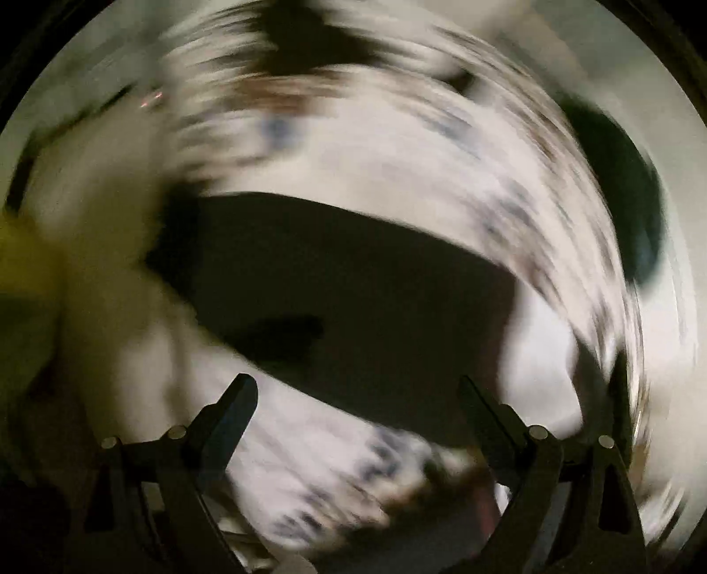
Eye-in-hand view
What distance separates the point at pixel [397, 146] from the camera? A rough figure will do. About 23 cm from the camera.
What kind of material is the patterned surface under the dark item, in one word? Fabric
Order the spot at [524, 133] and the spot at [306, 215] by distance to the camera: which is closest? The spot at [306, 215] is in front.
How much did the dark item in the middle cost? Can't tell from a photo.
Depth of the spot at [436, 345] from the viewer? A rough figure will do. The camera is 21 cm from the spot at [436, 345].
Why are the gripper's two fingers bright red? They aren't red; they're black.
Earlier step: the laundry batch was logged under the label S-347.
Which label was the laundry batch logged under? The laundry batch was logged under the label S-347.
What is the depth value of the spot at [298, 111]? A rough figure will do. The camera is 22 cm from the spot at [298, 111].
